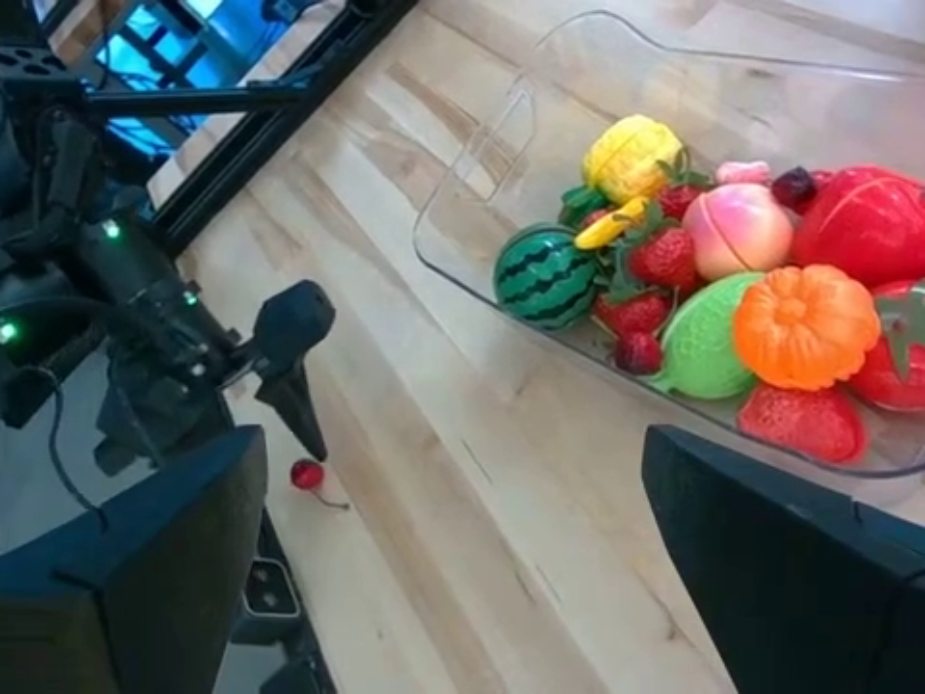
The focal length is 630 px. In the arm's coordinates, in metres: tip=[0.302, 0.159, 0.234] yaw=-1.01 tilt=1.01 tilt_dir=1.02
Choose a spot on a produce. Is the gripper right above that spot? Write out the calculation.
Produce: pixel (875, 230)
Where the gripper would land: (745, 596)
Error right in the image: about 0.093 m
Error up in the image: about 0.139 m
Image right, in the arm's axes = (cos(yaw), sin(yaw)) = (cos(-1.01), sin(-1.01)) = (0.532, -0.847)
Image up, in the arm's axes = (-sin(yaw), cos(yaw)) = (0.847, 0.532)
Move = error right * image right + error up * image up = 0.093 * (0.532, -0.847) + 0.139 * (0.847, 0.532) = (0.167, -0.005) m
Target = tip + move = (0.302, 0.159) + (0.167, -0.005) = (0.469, 0.154) m
Length of the move = sqrt(0.167^2 + (-0.005)^2) = 0.167 m
Lined up (within 0.02 m)? 0.167 >= 0.02, so no
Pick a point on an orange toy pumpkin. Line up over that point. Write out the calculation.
Orange toy pumpkin: pixel (808, 328)
Where the gripper would land: (745, 596)
Error right in the image: about 0.056 m
Error up in the image: about 0.088 m
Image right, in the arm's axes = (cos(yaw), sin(yaw)) = (cos(-1.01), sin(-1.01)) = (0.532, -0.847)
Image up, in the arm's axes = (-sin(yaw), cos(yaw)) = (0.847, 0.532)
Move = error right * image right + error up * image up = 0.056 * (0.532, -0.847) + 0.088 * (0.847, 0.532) = (0.104, -0.001) m
Target = tip + move = (0.302, 0.159) + (0.104, -0.001) = (0.406, 0.158) m
Length of the move = sqrt(0.104^2 + (-0.001)^2) = 0.104 m
Lined up before moving (within 0.02 m)? 0.104 >= 0.02, so no
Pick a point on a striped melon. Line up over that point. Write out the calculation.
Striped melon: pixel (542, 268)
Where the gripper would land: (745, 596)
Error right in the image: about -0.055 m
Error up in the image: about 0.169 m
Image right, in the arm's axes = (cos(yaw), sin(yaw)) = (cos(-1.01), sin(-1.01)) = (0.532, -0.847)
Image up, in the arm's axes = (-sin(yaw), cos(yaw)) = (0.847, 0.532)
Move = error right * image right + error up * image up = -0.055 * (0.532, -0.847) + 0.169 * (0.847, 0.532) = (0.114, 0.136) m
Target = tip + move = (0.302, 0.159) + (0.114, 0.136) = (0.416, 0.295) m
Length of the move = sqrt(0.114^2 + 0.136^2) = 0.177 m
Lined up before moving (within 0.02 m)? 0.177 >= 0.02, so no
